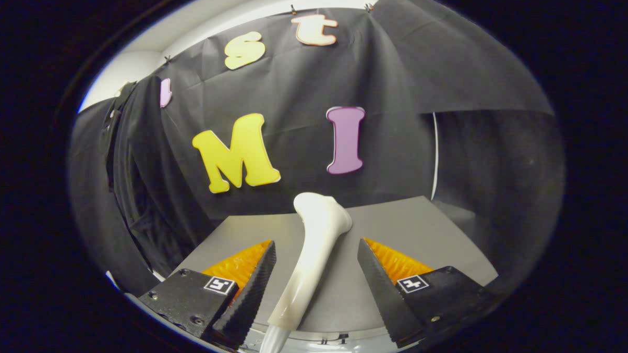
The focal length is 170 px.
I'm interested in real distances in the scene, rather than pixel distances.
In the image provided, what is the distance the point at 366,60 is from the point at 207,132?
0.79m

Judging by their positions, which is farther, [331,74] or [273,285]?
[331,74]

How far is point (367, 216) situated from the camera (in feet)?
0.97

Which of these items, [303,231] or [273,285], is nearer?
[273,285]

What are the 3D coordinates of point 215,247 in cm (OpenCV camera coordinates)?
(-21.0, 17.2, 27.9)

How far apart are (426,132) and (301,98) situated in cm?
50.6

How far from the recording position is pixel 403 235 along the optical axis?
217 mm

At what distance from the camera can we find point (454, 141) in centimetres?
37.9

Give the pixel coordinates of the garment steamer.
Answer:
[314, 252]

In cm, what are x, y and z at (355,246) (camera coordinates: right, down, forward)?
(6.0, 11.9, 22.2)

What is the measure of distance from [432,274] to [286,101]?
68.9 cm

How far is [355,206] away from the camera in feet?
2.45

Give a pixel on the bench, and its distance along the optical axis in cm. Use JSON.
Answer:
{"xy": [397, 231], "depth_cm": 23.0}

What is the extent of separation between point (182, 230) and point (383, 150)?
745 mm

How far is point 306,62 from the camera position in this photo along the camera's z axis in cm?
53.0

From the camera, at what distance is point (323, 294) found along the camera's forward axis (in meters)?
0.15

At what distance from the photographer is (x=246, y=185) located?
711 millimetres

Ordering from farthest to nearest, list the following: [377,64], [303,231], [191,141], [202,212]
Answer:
1. [191,141]
2. [377,64]
3. [202,212]
4. [303,231]

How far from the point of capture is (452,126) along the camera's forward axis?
36.2 centimetres
